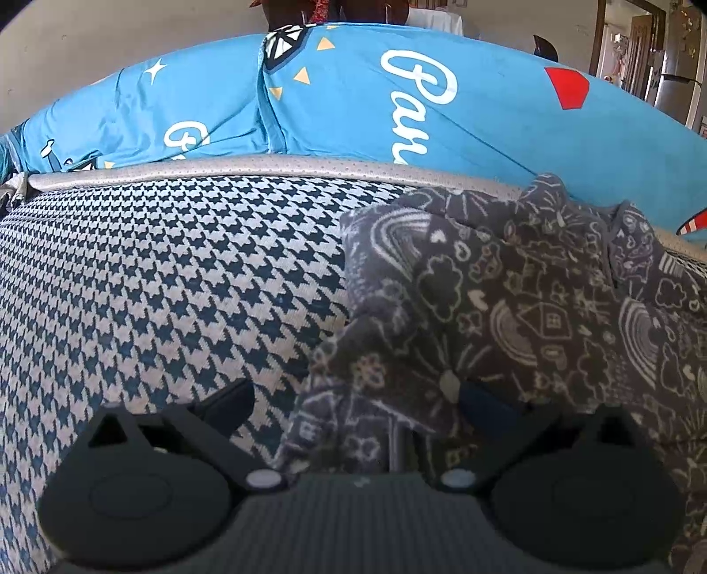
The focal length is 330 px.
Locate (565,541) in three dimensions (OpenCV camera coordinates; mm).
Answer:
(33, 38, 34)

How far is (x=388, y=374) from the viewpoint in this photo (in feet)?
0.45

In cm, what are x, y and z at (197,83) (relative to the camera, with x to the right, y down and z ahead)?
(-20.7, -28.1, 30.9)

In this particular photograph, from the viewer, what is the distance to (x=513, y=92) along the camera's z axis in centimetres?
27.0

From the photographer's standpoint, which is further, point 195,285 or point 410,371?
point 195,285

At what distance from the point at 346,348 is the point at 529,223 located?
7.10 inches

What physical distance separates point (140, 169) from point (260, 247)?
11.52 inches

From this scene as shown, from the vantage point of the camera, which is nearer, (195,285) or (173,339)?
(173,339)

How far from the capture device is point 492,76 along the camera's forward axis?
0.872 ft

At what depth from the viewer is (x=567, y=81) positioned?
249mm

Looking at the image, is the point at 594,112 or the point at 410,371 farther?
the point at 594,112

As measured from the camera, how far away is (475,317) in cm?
17.9

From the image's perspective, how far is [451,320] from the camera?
177mm

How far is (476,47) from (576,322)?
0.985ft

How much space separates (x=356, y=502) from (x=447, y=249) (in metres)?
0.17

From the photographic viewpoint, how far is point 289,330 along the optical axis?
0.20 metres

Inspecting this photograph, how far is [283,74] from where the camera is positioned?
0.973 ft

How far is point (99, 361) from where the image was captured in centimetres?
17.3

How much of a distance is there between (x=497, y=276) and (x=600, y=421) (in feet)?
0.45

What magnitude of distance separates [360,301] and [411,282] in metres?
0.03

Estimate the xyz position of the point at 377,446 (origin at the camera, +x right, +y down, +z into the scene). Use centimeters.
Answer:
(0.7, 6.3, 13.7)

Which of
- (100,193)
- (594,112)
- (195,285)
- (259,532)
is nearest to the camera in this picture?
(259,532)

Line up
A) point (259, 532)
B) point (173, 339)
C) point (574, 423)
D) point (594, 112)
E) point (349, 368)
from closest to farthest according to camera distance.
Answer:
point (259, 532)
point (574, 423)
point (349, 368)
point (173, 339)
point (594, 112)
